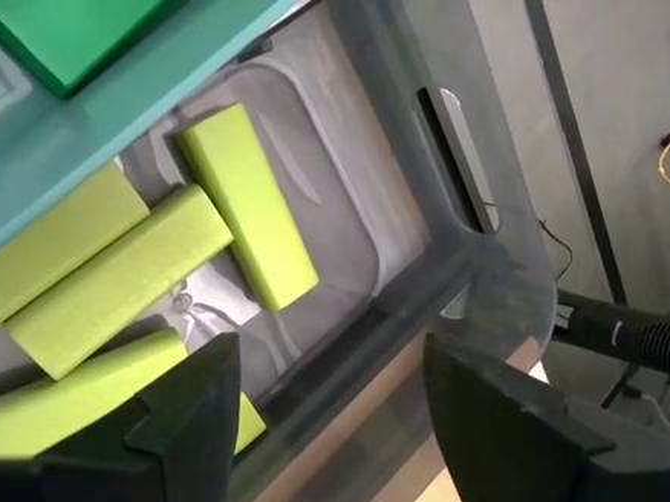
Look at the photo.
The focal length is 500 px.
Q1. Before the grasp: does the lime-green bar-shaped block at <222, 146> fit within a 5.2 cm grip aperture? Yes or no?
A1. Yes.

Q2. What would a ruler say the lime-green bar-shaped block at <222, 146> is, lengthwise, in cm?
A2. 7.6 cm.

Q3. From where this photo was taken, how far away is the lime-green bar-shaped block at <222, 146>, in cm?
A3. 17.7 cm.

